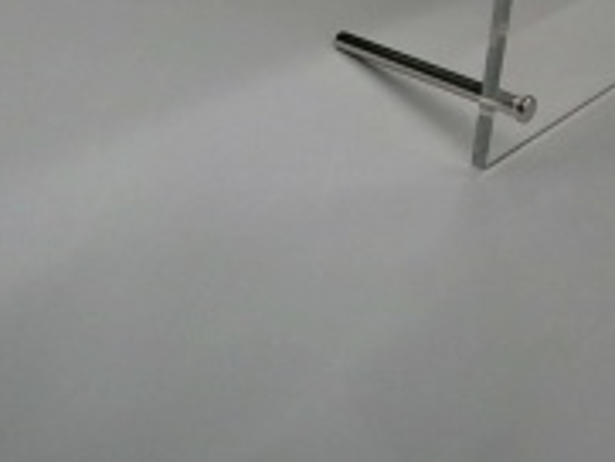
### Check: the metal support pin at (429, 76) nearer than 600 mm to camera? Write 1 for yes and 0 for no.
1

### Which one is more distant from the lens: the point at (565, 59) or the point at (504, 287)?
The point at (565, 59).

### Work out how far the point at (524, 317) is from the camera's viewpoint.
That's 172 mm.

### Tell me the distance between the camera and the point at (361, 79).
Roughly 231 mm.

